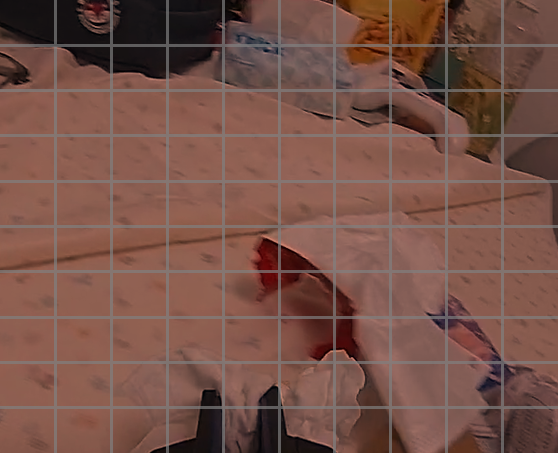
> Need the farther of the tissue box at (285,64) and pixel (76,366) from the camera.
the tissue box at (285,64)
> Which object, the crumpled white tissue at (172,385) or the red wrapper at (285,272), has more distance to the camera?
the red wrapper
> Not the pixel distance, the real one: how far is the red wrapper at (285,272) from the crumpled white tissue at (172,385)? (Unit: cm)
about 13.4 centimeters
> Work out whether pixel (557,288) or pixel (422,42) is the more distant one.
pixel (422,42)
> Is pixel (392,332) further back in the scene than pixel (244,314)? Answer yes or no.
no
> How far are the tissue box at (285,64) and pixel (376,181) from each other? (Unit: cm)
about 15.0 centimeters
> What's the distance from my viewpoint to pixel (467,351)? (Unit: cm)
about 26.3 centimeters
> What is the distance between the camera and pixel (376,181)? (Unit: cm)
about 43.6 centimeters
